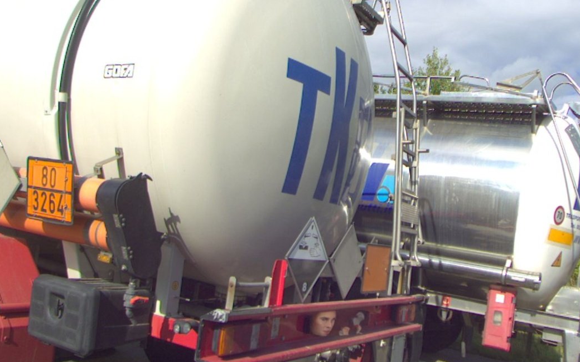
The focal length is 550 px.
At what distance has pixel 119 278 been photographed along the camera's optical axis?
3167 mm

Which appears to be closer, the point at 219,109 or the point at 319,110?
the point at 219,109

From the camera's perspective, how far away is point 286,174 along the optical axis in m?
2.95

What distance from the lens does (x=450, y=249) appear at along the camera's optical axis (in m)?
6.01

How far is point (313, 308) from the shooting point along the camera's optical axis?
179 inches

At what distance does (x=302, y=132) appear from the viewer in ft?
9.74

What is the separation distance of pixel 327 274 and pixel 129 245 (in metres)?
0.96

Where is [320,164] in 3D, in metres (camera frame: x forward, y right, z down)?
(3.09, 0.17, -0.09)

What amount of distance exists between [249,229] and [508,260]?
12.3ft

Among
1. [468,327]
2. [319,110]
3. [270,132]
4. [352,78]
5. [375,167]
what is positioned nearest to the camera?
[270,132]

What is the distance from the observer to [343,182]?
3.33m

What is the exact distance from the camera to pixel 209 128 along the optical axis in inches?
106

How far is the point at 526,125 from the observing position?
19.9ft

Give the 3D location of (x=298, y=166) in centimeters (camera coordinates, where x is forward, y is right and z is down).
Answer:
(299, 5, -7)

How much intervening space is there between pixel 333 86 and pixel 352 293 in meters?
1.12

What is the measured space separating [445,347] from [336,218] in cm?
514

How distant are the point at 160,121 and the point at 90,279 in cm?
115

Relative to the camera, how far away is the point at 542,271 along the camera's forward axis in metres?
5.55

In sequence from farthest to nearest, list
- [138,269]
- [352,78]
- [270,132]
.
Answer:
[352,78] → [270,132] → [138,269]

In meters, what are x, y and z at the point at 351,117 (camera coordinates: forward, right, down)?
(3.24, 0.36, -0.35)

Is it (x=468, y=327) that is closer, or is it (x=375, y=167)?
(x=375, y=167)

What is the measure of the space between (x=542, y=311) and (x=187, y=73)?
15.8 feet

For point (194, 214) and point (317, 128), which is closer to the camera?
point (194, 214)
